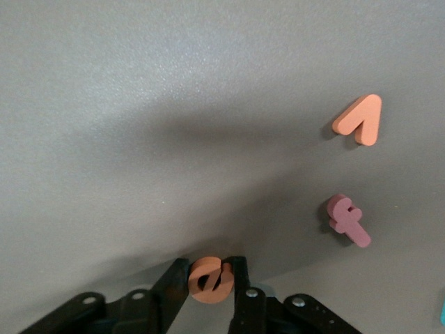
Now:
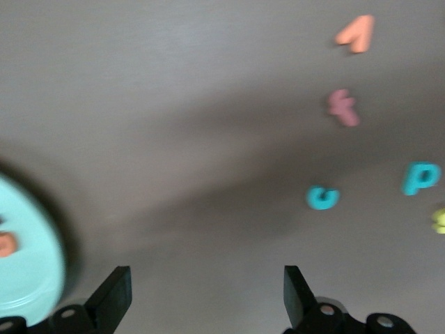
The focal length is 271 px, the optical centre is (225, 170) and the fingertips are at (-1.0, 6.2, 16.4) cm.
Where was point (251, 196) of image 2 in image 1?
out of view
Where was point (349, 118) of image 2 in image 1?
[358, 239]
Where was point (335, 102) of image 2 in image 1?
[336, 216]
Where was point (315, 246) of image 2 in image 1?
out of view
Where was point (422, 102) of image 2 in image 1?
out of view
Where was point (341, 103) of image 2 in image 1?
[346, 216]
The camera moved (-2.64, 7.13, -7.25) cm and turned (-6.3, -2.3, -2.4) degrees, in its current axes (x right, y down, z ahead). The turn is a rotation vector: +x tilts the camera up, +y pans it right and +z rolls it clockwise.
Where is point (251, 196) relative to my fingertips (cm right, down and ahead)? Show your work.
Match in image 1: out of view, so can't triangulate
Depth by eye ~ 25.3 cm
Right of the camera = (x - centre x) * depth / focal length = (251 - 225) * 25.3 / 271 = 2.4 cm
Down from the camera = (y - centre y) * depth / focal length = (196 - 170) * 25.3 / 271 = 2.4 cm
Offset = (right, down, depth) - fingertips = (2.4, 2.4, 25.3) - (-1.0, 6.2, 16.4) = (3.4, -3.8, 8.9) cm
Would closing now pinch that exact spot? no
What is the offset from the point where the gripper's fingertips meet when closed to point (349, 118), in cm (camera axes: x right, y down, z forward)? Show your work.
Match in image 1: (358, 239)
Lens distortion: small
Without the rotation = (358, 239) rotated by (6.3, 2.3, 2.4) degrees = (366, 215)
Shift in y = 215 - 118 = 97 px
Pixels from centre = 215 - 170 = 45 px
Depth = (focal length * move down - pixels from centre * move ahead) / shift = (271 * 7.13 - 45 * (-7.25)) / 97 = (1932.23 - (-326.25)) / 97 = 2258.48 / 97 = 23.3 cm
Right of the camera = (x - centre x) * depth / focal length = (349 - 225) * 23.3 / 271 = 10.7 cm
Down from the camera = (y - centre y) * depth / focal length = (118 - 170) * 23.3 / 271 = -4.5 cm
Offset = (right, down, depth) - fingertips = (10.7, -4.5, 23.3) - (-1.0, 6.2, 16.4) = (11.7, -10.7, 6.9) cm
Would closing now pinch that exact spot? no
